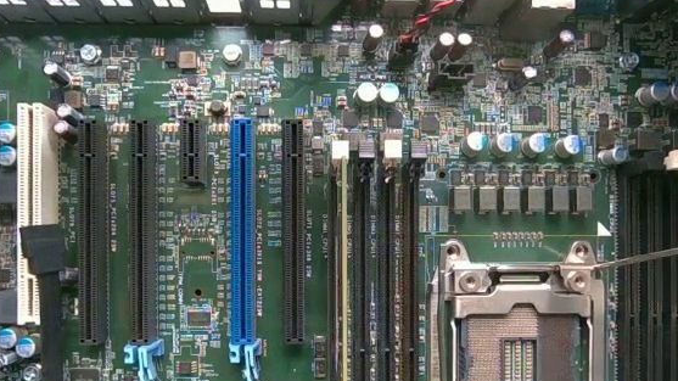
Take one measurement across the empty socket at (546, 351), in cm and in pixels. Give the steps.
Physical size ≈ 6.5 cm
Edge pixels: (457, 350), (605, 352)
Size in the image = sqrt((605 - 457)^2 + (352 - 350)^2) = 148 px
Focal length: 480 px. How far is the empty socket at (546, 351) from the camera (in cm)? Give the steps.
Distance from the camera = focal length * physical size / size in the image = 480 * 6.5 / 148 = 21.1 cm
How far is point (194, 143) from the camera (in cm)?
19.2
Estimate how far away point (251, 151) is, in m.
0.193
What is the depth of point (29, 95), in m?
0.197
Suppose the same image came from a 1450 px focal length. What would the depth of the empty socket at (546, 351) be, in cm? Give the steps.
Distance from the camera = focal length * physical size / size in the image = 1450 * 6.5 / 148 = 63.7 cm
